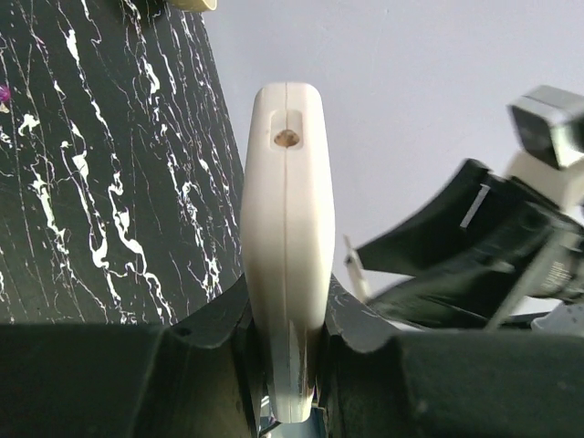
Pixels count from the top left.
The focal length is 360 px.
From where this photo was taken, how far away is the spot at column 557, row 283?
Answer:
24cm
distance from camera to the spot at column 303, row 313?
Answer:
7cm
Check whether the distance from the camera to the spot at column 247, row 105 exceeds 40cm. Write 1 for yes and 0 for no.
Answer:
1
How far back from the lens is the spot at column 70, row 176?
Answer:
28cm
